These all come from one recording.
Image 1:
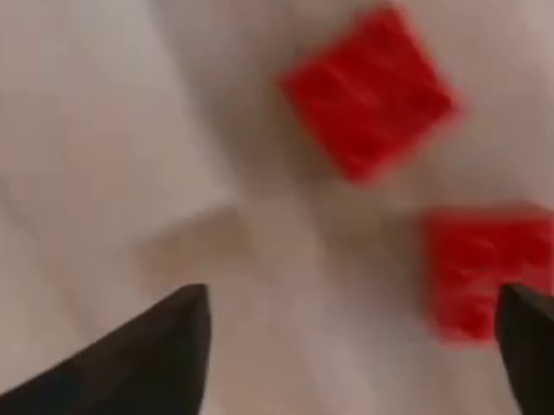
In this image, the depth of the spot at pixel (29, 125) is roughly 0.152 m.
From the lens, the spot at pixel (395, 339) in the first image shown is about 0.161 m away.
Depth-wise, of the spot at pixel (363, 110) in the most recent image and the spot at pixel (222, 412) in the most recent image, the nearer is the spot at pixel (363, 110) in the most recent image.
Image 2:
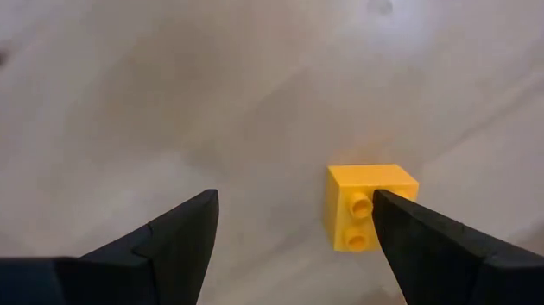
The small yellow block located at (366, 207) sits 0.110 m from the camera.
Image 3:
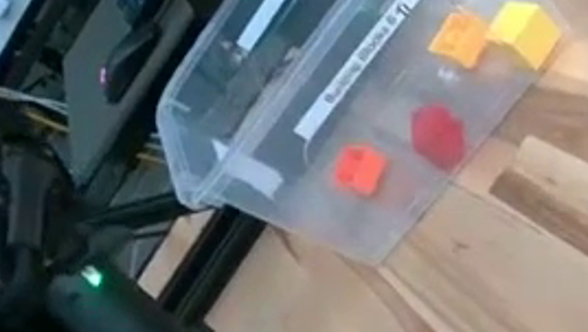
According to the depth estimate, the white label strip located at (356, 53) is 0.412 m from the camera.
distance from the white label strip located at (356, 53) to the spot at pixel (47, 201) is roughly 0.188 m
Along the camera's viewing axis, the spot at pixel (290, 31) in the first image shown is 0.146 m out.
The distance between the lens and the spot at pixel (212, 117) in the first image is 0.151 m.
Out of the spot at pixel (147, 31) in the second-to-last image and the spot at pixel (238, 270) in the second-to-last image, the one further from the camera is the spot at pixel (238, 270) in the second-to-last image.
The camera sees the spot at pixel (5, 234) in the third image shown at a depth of 0.316 m.
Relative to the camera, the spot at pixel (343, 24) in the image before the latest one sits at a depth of 0.105 m.
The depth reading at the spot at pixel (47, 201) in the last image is 0.323 m.
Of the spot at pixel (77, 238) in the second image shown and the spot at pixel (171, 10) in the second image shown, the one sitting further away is the spot at pixel (77, 238) in the second image shown.
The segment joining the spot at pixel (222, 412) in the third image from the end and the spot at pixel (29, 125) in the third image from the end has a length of 0.095 m.
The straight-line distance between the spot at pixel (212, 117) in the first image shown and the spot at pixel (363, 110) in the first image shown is 0.042 m.
